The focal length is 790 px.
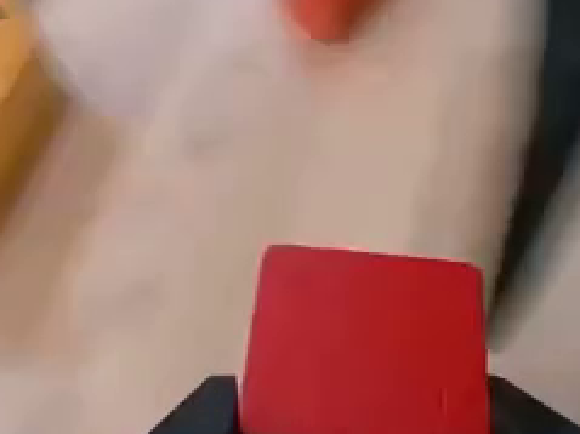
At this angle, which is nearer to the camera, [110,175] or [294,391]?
[294,391]

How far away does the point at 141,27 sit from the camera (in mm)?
434

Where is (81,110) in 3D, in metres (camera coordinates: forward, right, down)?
(0.403, -0.106, -0.054)

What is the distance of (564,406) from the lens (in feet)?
0.672

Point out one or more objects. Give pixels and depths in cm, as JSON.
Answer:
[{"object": "red cube", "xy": [367, 384], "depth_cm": 9.4}]

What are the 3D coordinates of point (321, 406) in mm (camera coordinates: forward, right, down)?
(92, 4, 22)

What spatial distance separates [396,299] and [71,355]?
215 mm

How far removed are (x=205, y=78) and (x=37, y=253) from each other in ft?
0.369

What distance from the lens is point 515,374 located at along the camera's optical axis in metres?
0.216

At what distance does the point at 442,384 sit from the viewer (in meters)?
0.093

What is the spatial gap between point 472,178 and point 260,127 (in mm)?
101

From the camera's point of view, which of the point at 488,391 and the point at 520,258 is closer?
the point at 488,391

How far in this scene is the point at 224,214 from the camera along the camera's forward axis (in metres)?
0.308

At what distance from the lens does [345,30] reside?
352mm

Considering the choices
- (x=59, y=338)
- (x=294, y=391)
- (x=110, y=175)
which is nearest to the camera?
(x=294, y=391)

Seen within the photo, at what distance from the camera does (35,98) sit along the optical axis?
39.6 cm

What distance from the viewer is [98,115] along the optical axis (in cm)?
39.3
